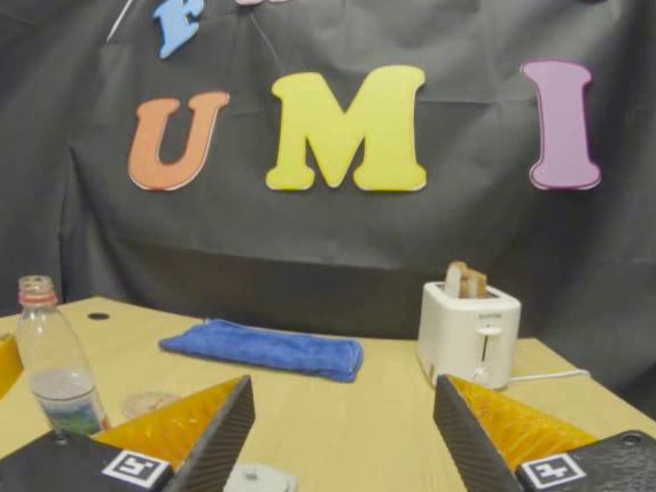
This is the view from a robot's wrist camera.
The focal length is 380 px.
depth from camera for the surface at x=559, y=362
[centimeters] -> around 61.2 cm
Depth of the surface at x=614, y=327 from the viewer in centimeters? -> around 63.9 cm
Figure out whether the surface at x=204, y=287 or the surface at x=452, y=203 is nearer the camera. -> the surface at x=452, y=203
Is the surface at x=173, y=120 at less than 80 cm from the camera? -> nope
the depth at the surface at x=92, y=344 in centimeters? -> around 62.7 cm
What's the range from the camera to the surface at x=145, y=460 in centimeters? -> around 6.8 cm
